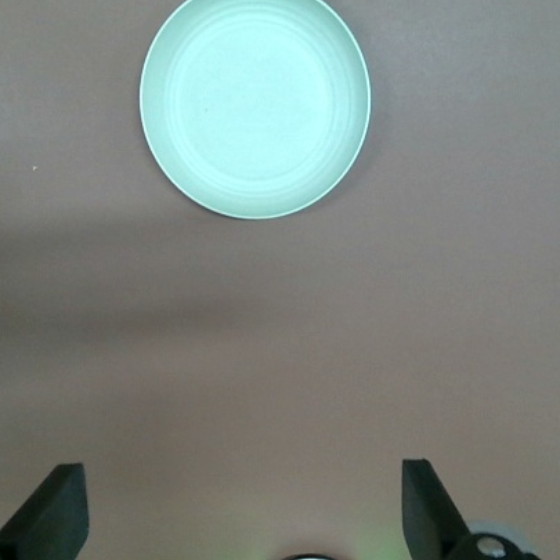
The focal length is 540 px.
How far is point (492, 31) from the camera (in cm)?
52.4
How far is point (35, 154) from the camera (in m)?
0.558
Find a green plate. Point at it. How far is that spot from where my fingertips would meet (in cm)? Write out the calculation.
Where the fingertips would meet: at (244, 469), depth: about 16.4 cm
Green plate: at (256, 93), depth: about 53.6 cm
Forward = object depth - fingertip depth = 53.6 - 16.4 = 37.2 cm
Right of the fingertips: about -1.3 cm
Down from the fingertips: about -24.2 cm
Total distance = sqrt(forward^2 + right^2 + down^2) = sqrt(37.2^2 + (-1.3)^2 + (-24.2)^2) = 44.4 cm
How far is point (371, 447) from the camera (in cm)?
64.6
